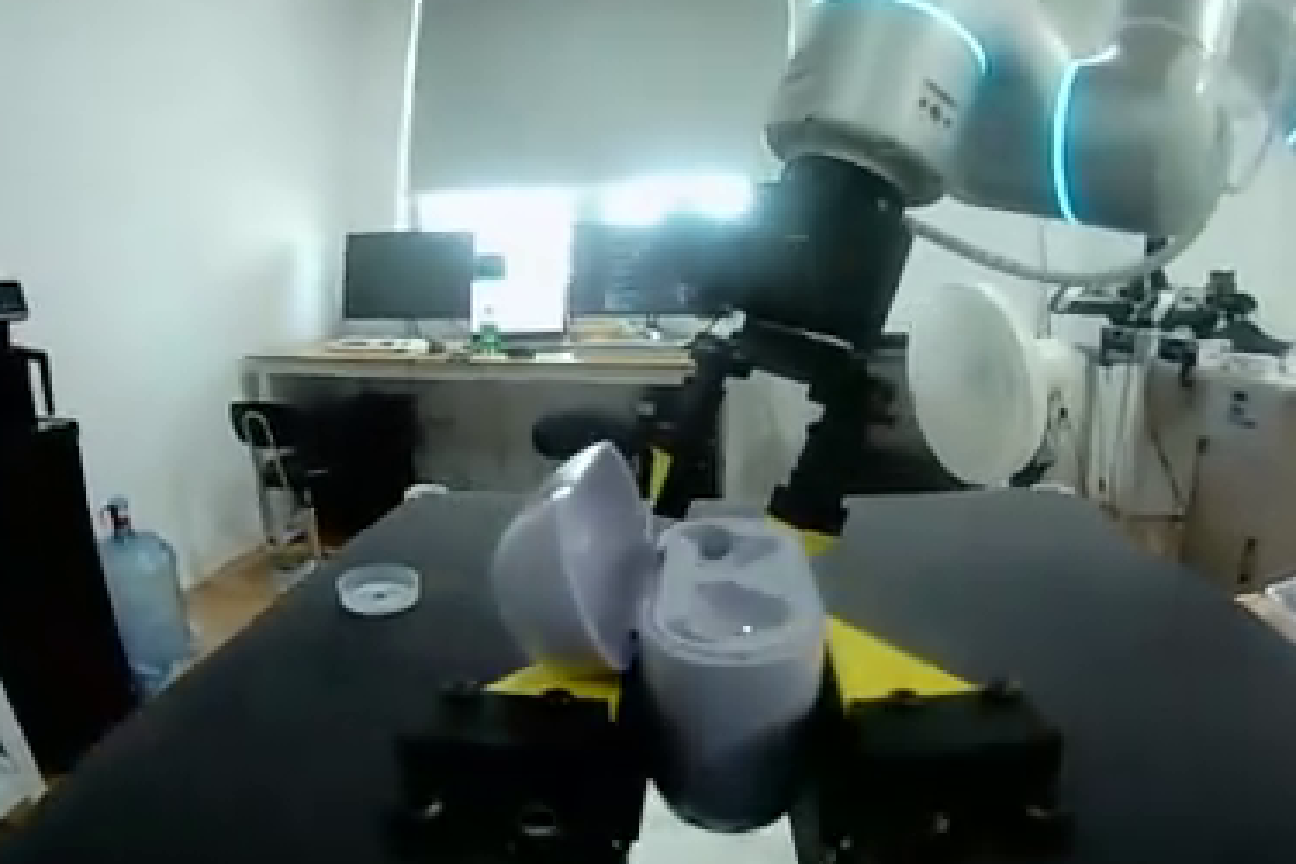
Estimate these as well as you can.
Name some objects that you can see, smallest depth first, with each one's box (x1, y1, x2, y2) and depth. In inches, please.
- blue water jug: [100, 498, 194, 695]; 47.3 in
- black chair: [228, 401, 328, 560]; 74.6 in
- computer monitor: [342, 232, 477, 321]; 97.2 in

